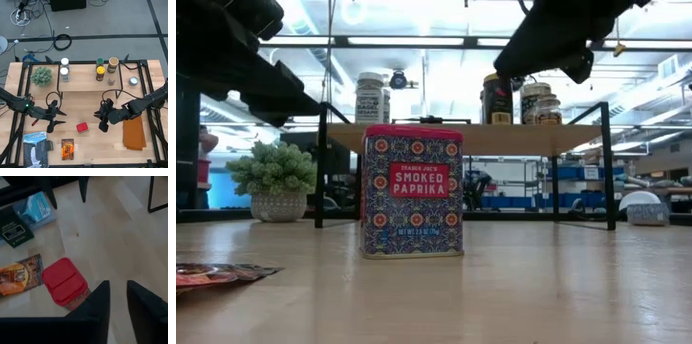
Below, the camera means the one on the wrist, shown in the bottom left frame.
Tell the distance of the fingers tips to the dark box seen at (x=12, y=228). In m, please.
0.326
